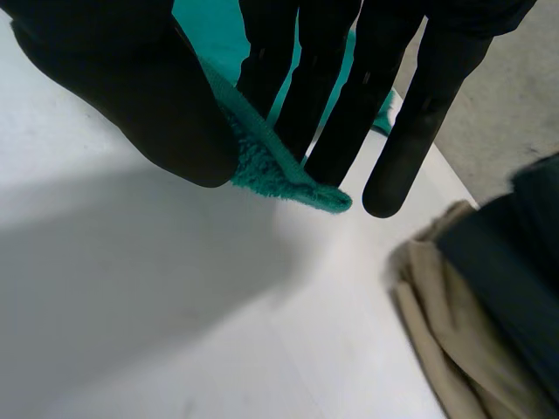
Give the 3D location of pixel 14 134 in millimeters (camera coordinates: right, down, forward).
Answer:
(-100, -27, 130)

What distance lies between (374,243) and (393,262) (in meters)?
0.02

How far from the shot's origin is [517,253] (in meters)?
0.17

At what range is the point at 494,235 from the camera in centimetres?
18.2

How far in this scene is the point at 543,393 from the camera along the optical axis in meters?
0.18

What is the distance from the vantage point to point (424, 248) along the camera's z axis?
224mm

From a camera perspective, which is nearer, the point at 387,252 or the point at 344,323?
the point at 344,323

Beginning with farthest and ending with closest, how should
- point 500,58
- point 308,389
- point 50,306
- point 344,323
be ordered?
1. point 500,58
2. point 344,323
3. point 308,389
4. point 50,306

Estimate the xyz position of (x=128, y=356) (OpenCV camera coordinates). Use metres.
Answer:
(-0.049, 0.049, 0.113)

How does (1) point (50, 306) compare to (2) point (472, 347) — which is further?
(2) point (472, 347)

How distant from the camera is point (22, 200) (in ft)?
0.39

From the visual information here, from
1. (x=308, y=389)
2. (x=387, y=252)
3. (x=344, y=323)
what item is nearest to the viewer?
(x=308, y=389)

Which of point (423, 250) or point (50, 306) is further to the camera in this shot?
point (423, 250)

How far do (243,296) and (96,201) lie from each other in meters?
0.07

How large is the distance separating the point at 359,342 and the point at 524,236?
10.2 centimetres

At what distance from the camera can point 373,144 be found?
37.3 cm

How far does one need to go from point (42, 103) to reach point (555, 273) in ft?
0.79

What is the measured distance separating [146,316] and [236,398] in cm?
4.6

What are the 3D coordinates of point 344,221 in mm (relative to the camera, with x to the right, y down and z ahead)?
(49, 10, 247)

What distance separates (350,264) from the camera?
0.22 meters

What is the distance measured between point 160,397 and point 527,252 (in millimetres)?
180

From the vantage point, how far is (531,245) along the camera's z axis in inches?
6.69

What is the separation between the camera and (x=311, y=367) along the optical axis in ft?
0.52
